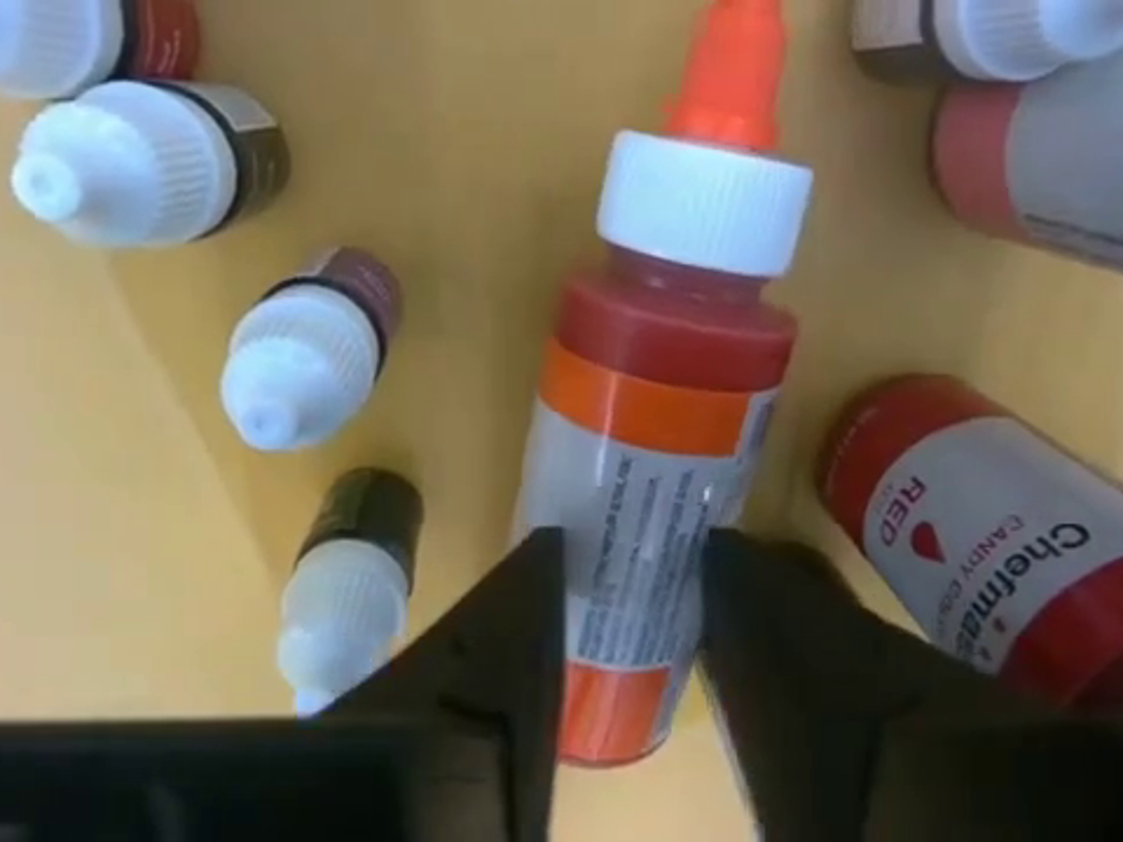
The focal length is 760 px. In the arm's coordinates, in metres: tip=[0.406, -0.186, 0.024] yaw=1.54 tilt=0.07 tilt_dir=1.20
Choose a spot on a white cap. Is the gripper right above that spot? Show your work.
White cap: at (703, 202)
Spot straight below the gripper: (635, 555)
Offset right in the picture ≈ 0.006 m
Offset up in the picture ≈ 0.049 m
Picture right, in the arm's axes = (cos(yaw), sin(yaw)) = (cos(1.54), sin(1.54)) = (0.031, 1.000)
Picture up, in the arm's axes = (-sin(yaw), cos(yaw)) = (-1.000, 0.031)
Move = offset right · picture right + offset up · picture up = 0.006 · (0.031, 1.000) + 0.049 · (-1.000, 0.031) = (-0.049, 0.008) m
New position = tip + move = (0.406, -0.186) + (-0.049, 0.008) = (0.357, -0.178) m
Distance to move = √((-0.049)² + 0.008²) = 0.050 m
Lined up (within 0.02 m)? 0.050 ≥ 0.02, so no
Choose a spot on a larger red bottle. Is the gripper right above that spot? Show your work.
Larger red bottle: at (670, 347)
Spot straight below the gripper: (635, 555)
Offset right in the picture ≈ 0.002 m
Offset up in the picture ≈ 0.032 m
Picture right, in the arm's axes = (cos(yaw), sin(yaw)) = (cos(1.54), sin(1.54)) = (0.031, 1.000)
Picture up, in the arm's axes = (-sin(yaw), cos(yaw)) = (-1.000, 0.031)
Move = offset right · picture right + offset up · picture up = 0.002 · (0.031, 1.000) + 0.032 · (-1.000, 0.031) = (-0.032, 0.003) m
New position = tip + move = (0.406, -0.186) + (-0.032, 0.003) = (0.374, -0.183) m
Distance to move = √((-0.032)² + 0.003²) = 0.032 m
Lined up (within 0.02 m)? 0.032 ≥ 0.02, so no
